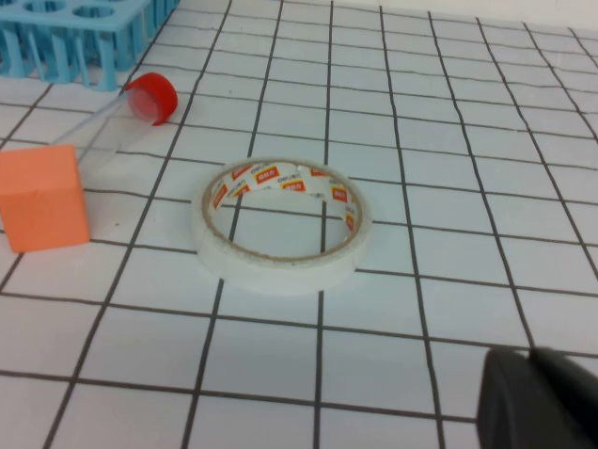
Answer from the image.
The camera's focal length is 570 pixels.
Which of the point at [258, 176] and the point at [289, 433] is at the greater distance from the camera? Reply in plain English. The point at [258, 176], I'd say.
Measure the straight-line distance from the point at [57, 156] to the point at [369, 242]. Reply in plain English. Around 170 millimeters.
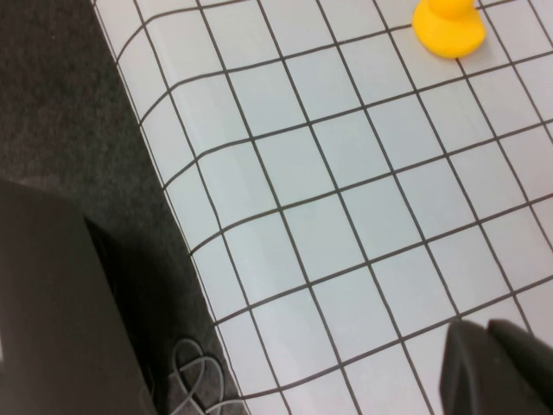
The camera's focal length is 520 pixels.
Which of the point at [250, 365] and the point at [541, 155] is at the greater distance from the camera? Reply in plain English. The point at [541, 155], I'd say.
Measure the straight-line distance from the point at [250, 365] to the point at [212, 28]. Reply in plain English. Around 218 millimeters.
